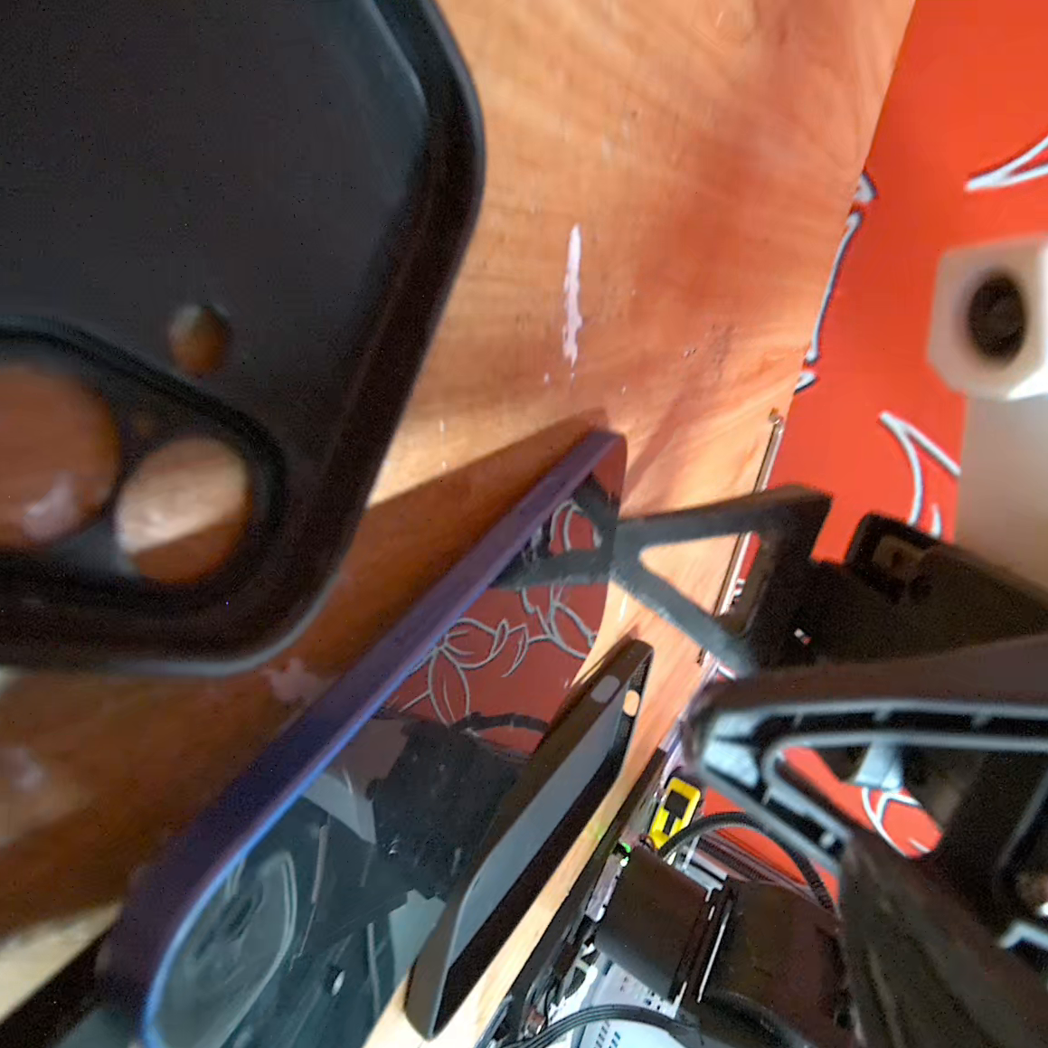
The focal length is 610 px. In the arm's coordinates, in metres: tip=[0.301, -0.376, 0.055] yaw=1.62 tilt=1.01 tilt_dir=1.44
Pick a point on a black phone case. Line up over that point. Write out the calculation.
Black phone case: pixel (23, 278)
Where the gripper would land: (372, 767)
Error right in the image ≈ -0.018 m
Error up in the image ≈ 0.081 m
Image right, in the arm's axes = (cos(yaw), sin(yaw)) = (cos(1.62), sin(1.62)) = (-0.049, 0.999)
Image up, in the arm's axes = (-sin(yaw), cos(yaw)) = (-0.999, -0.049)
Move = error right · image right + error up · image up = -0.018 · (-0.049, 0.999) + 0.081 · (-0.999, -0.049) = (-0.080, -0.022) m
Goal = tip + move = (0.301, -0.376) + (-0.080, -0.022) = (0.221, -0.398) m
Distance to move = √((-0.080)² + (-0.022)²) = 0.083 m
Lined up before moving (within 0.02 m)? 0.083 ≥ 0.02, so no
